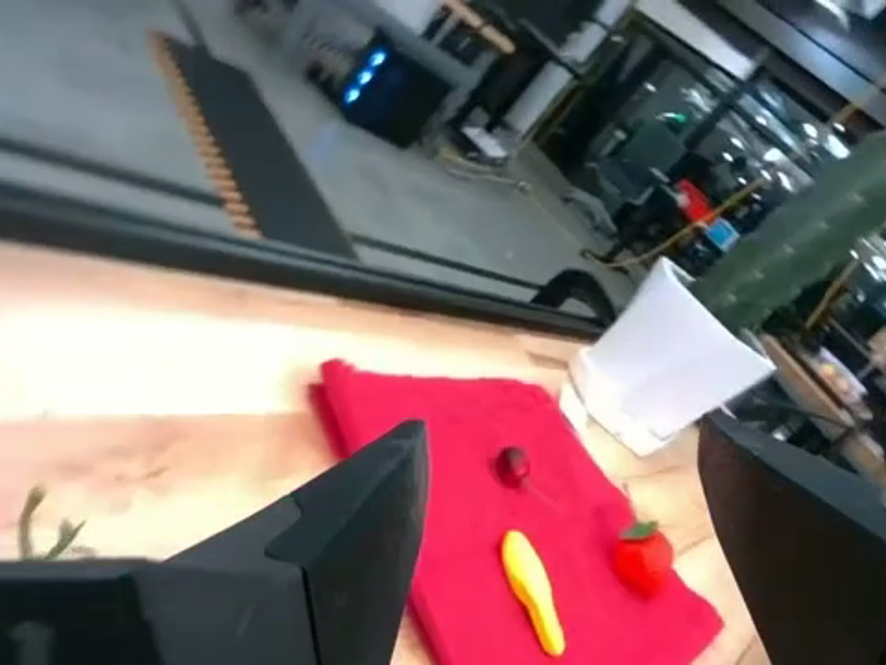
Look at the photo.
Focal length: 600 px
(1) Could you tell me the side and height adjustment to line the gripper up with the strawberry in centimetres? Count right and down as positive.
Solution: [+7.7, +20.5]
(2) How much approach distance remains between the fingertips and the strawberry in centimetres?
Solution: 21.8
